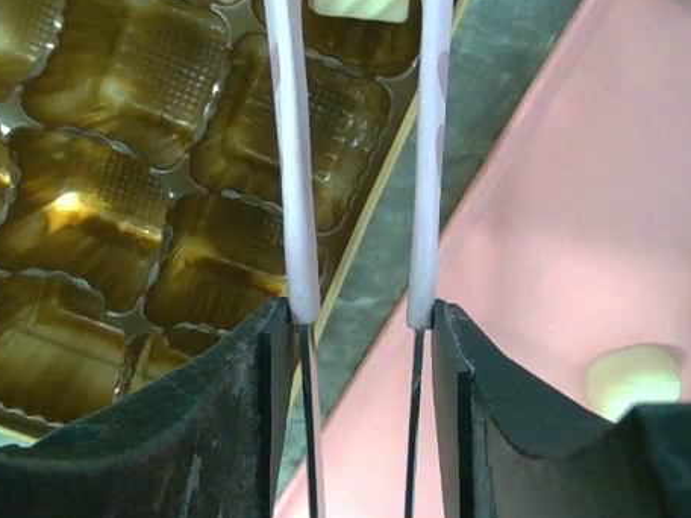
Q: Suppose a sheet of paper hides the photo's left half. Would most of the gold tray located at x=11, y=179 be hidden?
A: yes
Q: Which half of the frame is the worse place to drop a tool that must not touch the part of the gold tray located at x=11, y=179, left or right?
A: left
